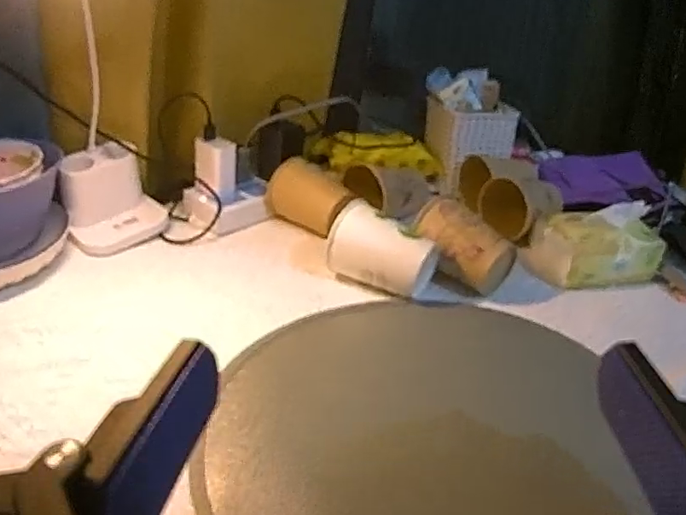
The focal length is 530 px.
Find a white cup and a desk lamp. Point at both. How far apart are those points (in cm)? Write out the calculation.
White cup: at (366, 248), depth ~ 44.1 cm
Desk lamp: at (110, 213), depth ~ 47.3 cm
Offset in the image plane ~ 26.7 cm
Depth offset = 47.3 - 44.1 = 3.2 cm
Distance = sqrt(offset in the image plane**2 + depth offset**2) = sqrt(26.7**2 + 3.2**2) = 26.9 cm
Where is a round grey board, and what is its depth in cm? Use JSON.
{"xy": [414, 483], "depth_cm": 27.1}
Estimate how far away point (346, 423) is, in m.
0.308
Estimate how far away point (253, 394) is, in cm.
31.9
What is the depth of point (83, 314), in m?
0.354
